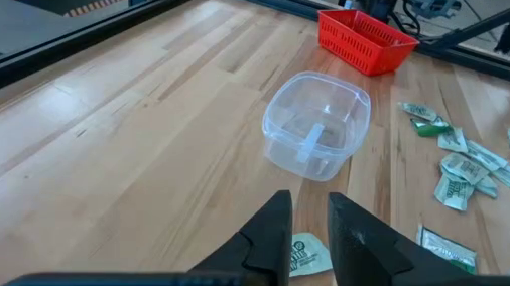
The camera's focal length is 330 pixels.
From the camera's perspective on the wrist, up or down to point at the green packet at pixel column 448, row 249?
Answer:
down
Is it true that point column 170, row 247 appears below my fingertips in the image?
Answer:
yes
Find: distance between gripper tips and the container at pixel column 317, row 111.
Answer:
roughly 31.8 cm
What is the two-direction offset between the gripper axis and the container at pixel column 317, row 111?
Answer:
3.2 cm right and 3.7 cm down
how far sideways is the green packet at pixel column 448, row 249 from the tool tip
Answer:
13.3 cm right
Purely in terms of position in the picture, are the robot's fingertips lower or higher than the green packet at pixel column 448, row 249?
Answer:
higher
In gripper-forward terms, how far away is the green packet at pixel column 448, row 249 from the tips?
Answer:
roughly 14.2 cm
